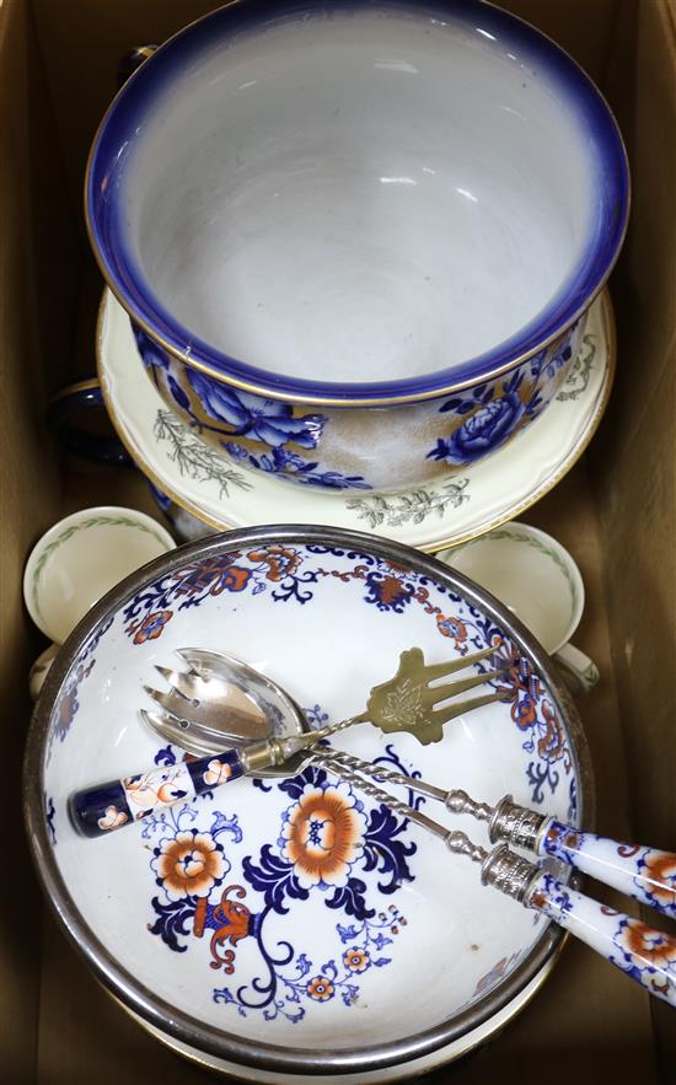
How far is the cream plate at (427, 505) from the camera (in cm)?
48.3
